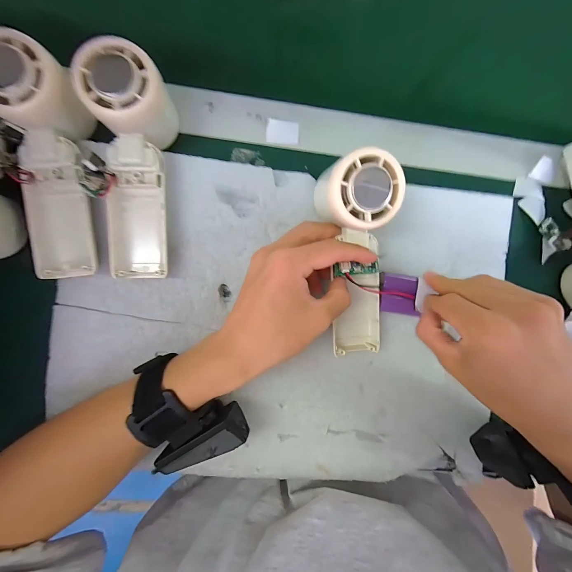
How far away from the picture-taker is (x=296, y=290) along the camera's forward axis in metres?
0.18

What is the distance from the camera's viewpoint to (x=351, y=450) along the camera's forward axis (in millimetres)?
248

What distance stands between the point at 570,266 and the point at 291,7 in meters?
0.61

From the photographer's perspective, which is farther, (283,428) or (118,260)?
(283,428)

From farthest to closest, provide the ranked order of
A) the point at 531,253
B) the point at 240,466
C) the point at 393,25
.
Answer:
the point at 393,25
the point at 531,253
the point at 240,466

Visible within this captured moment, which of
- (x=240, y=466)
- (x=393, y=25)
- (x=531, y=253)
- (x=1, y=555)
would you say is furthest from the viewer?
(x=393, y=25)

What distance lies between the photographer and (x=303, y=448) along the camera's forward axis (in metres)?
0.24

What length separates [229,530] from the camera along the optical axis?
0.22 meters

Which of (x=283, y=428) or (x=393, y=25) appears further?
(x=393, y=25)

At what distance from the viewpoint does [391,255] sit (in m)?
0.25

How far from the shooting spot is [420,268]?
254mm

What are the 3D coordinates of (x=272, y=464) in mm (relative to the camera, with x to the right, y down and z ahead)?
(-12, 162, 243)

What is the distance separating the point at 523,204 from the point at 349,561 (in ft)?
1.15

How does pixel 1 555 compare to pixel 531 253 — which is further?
pixel 531 253

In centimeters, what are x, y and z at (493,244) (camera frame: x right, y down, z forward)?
(20.2, -4.0, 26.0)

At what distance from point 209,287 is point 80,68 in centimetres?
17.5

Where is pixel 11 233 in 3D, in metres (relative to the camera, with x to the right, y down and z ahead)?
(-0.227, -0.043, 0.220)

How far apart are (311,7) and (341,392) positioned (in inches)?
26.52

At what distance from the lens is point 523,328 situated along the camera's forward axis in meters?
0.15

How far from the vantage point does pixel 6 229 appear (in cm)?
21.6

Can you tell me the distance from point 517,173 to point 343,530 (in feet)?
1.19

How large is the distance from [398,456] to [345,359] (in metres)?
0.10

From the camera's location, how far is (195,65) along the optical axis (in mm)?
463
